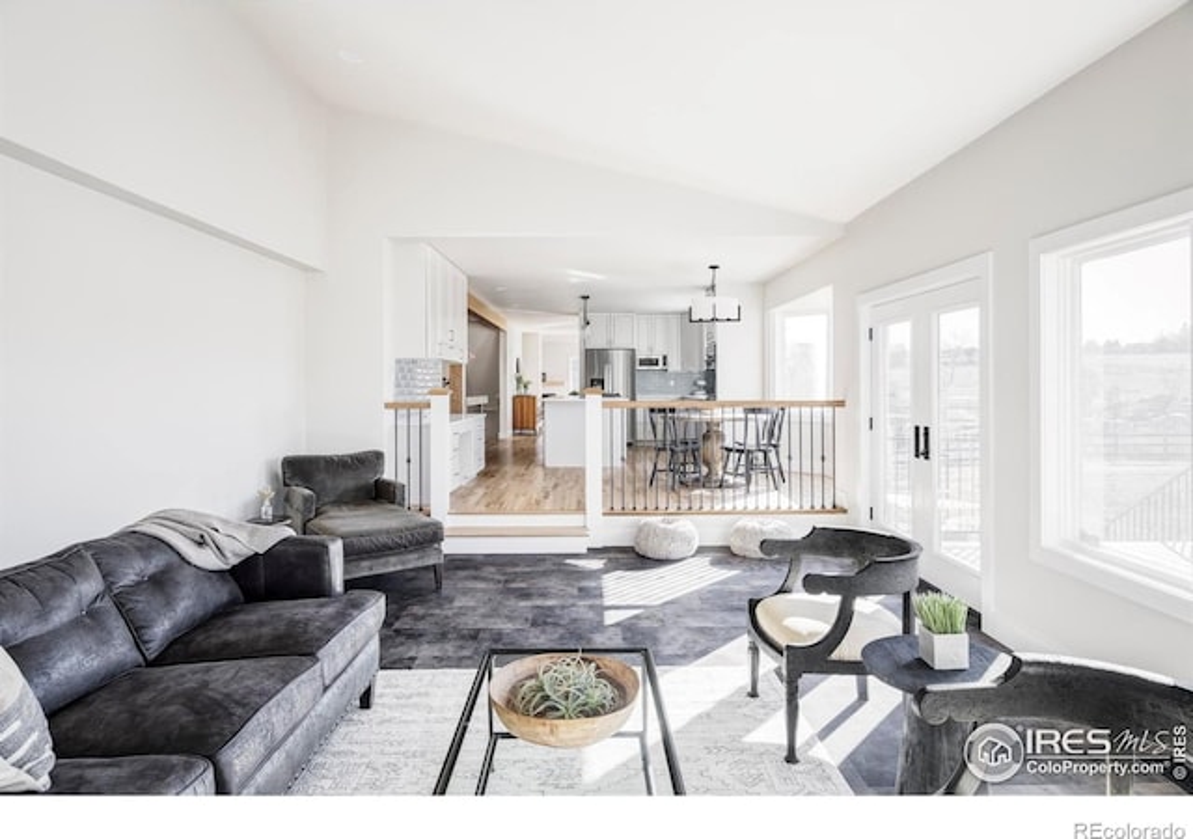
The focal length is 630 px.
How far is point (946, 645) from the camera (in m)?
1.83
